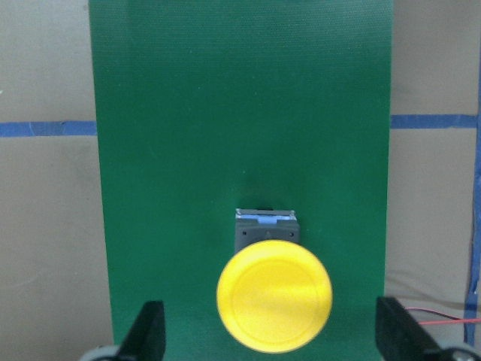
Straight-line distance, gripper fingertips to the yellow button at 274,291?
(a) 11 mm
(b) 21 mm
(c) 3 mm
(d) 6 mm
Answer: b
